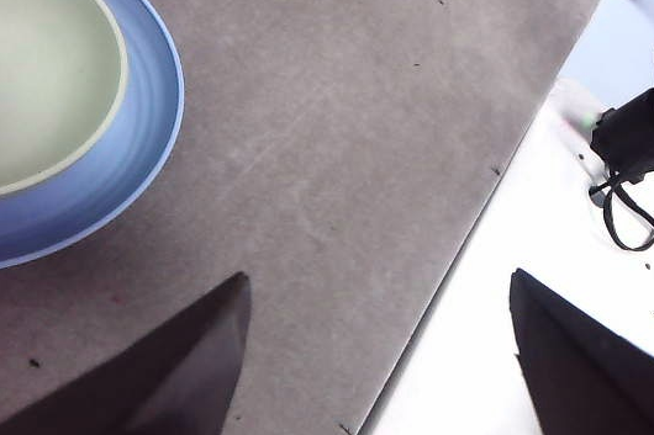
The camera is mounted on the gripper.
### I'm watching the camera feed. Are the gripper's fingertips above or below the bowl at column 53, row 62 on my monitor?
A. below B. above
A.

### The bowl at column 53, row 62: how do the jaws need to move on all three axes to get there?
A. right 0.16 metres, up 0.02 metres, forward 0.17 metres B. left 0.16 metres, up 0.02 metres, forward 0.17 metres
B.

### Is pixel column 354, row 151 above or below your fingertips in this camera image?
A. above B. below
A.

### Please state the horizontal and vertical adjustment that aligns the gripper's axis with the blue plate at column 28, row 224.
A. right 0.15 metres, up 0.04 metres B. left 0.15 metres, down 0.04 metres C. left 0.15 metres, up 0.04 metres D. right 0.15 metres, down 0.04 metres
B.

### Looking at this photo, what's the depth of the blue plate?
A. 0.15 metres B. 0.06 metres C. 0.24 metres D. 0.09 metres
C.

